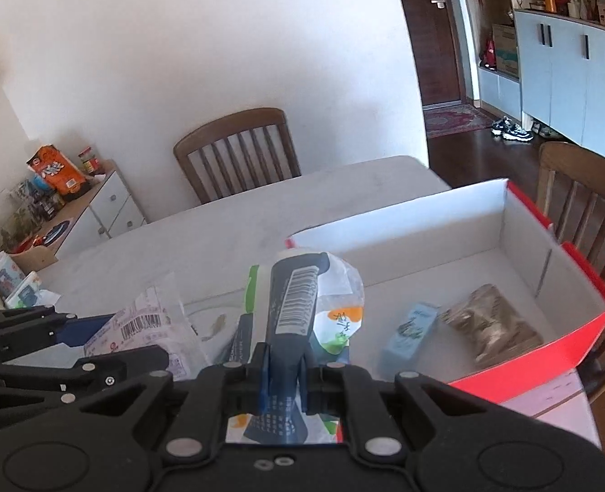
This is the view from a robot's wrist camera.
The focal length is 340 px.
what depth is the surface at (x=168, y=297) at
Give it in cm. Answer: 19.7 centimeters.
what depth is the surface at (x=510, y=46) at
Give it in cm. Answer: 181.6 centimeters.
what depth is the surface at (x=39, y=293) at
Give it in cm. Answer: 64.0 centimeters.
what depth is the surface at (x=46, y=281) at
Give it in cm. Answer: 71.6 centimeters.
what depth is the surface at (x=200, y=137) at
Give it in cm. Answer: 120.1 centimeters.
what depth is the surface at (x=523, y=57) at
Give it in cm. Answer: 172.6 centimeters.
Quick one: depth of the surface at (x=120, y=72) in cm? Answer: 102.9 centimeters.
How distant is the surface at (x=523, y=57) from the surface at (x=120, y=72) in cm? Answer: 244.6 centimeters.
